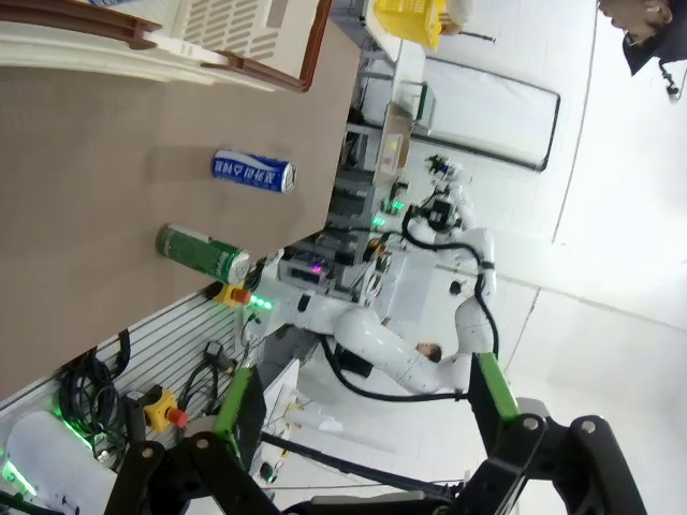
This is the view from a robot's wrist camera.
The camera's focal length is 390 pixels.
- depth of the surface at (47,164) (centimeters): 30.4
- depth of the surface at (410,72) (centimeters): 263.5
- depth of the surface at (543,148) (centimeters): 391.8
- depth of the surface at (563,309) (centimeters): 429.8
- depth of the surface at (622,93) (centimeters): 338.1
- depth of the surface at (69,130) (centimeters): 31.7
